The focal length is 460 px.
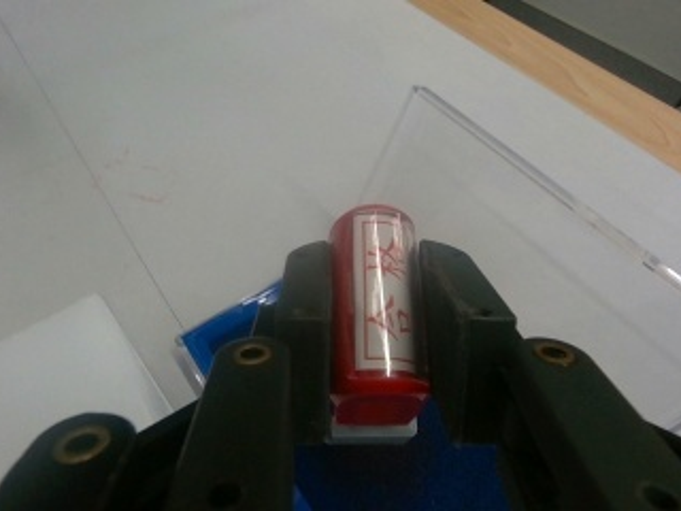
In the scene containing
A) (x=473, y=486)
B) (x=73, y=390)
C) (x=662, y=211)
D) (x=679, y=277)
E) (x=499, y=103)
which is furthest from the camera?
(x=499, y=103)

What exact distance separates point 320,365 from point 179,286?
167 millimetres

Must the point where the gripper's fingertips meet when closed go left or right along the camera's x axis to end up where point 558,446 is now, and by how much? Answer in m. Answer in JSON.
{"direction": "right", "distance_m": 0.018}

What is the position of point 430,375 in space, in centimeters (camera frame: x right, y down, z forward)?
(1.6, 2.2, 8.5)

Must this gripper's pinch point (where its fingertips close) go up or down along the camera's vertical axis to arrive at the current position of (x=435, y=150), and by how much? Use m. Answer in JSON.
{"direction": "up", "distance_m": 0.048}

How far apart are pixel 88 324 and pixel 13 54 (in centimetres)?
24.5

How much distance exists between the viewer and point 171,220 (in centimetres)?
24.7

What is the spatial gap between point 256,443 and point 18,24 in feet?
1.41

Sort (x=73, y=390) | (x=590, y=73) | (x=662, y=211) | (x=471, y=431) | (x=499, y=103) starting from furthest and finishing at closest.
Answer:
(x=590, y=73)
(x=499, y=103)
(x=662, y=211)
(x=73, y=390)
(x=471, y=431)

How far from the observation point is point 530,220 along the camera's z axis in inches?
10.22

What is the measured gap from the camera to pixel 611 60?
57.62 inches

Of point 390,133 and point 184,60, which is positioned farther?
point 184,60

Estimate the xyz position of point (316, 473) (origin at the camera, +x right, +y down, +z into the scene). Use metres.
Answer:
(-0.009, 0.077, 0.163)

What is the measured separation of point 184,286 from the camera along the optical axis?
0.22 metres

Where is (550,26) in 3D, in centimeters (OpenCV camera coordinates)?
(72.1, -78.8, 159.2)

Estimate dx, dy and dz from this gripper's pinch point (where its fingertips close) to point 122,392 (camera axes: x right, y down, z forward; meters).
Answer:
(-0.098, 0.051, 0.078)

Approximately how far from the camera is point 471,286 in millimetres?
81

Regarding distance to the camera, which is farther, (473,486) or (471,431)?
(473,486)

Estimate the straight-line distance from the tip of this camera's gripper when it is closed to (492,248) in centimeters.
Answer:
15.4

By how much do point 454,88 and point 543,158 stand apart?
0.278 feet

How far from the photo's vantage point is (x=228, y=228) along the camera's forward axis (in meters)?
0.25

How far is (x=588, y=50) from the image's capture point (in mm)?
1494

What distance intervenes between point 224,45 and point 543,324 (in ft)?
0.96

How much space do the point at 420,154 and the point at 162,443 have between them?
15.4 cm

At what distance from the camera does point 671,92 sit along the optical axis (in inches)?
55.46

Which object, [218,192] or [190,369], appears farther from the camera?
[218,192]

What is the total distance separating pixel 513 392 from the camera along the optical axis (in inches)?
2.65
